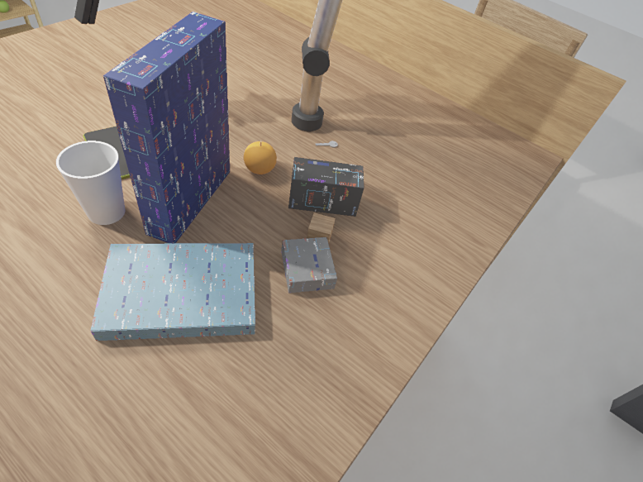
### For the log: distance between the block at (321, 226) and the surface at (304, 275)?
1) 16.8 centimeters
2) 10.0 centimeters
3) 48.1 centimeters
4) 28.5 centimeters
2

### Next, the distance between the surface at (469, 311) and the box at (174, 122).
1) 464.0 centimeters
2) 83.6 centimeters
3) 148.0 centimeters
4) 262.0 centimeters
3

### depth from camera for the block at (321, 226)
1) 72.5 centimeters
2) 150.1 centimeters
1

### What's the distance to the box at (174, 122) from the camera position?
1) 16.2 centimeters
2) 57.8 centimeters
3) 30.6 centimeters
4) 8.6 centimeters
2

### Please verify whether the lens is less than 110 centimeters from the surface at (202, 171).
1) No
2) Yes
2

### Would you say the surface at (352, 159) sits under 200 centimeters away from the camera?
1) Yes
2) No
1

